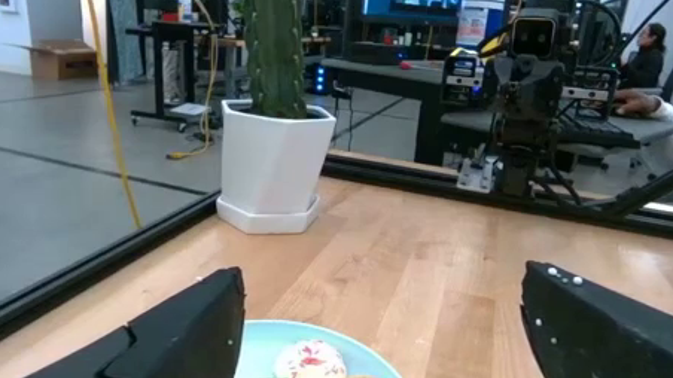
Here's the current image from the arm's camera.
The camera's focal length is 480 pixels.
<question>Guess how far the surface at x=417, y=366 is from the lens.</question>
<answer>~36.7cm</answer>
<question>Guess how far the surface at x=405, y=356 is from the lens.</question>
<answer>~38.0cm</answer>
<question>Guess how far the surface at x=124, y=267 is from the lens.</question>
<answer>~47.1cm</answer>
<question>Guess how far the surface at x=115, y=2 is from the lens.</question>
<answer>~443.5cm</answer>
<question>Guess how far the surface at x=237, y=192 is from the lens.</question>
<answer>~56.8cm</answer>
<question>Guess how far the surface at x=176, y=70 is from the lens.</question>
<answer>~444.5cm</answer>
